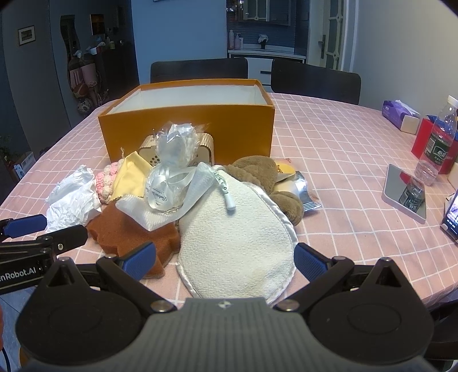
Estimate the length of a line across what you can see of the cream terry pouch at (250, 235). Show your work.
Physical span: about 12.6 cm
Opposite edges: (179, 229), (297, 239)
Span in the image = sqrt((297 - 179)^2 + (239 - 229)^2) = 118 px
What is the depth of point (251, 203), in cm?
21.5
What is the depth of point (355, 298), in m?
0.054
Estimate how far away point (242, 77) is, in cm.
75.5
